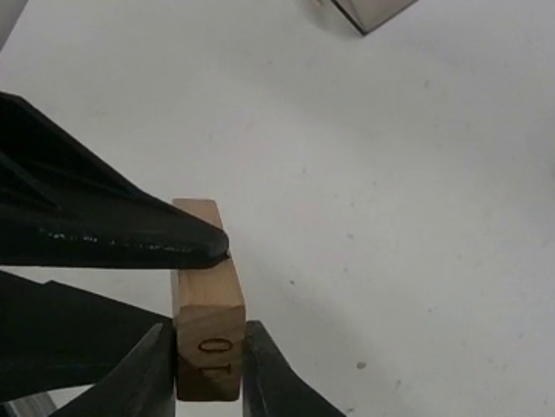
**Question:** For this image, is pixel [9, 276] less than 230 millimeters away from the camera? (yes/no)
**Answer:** yes

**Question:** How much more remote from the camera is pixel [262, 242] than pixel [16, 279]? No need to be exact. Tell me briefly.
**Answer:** My estimate is 245 millimeters.

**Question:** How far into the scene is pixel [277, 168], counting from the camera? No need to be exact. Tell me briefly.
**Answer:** Pixel [277, 168] sits about 424 millimeters away.

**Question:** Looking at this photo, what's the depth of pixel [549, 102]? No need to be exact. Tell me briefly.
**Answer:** It's about 341 millimeters away.

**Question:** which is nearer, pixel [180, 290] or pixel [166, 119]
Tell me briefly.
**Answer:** Pixel [180, 290] is closer.

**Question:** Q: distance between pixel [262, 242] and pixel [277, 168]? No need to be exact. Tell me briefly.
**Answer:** It comes to 52 millimeters.

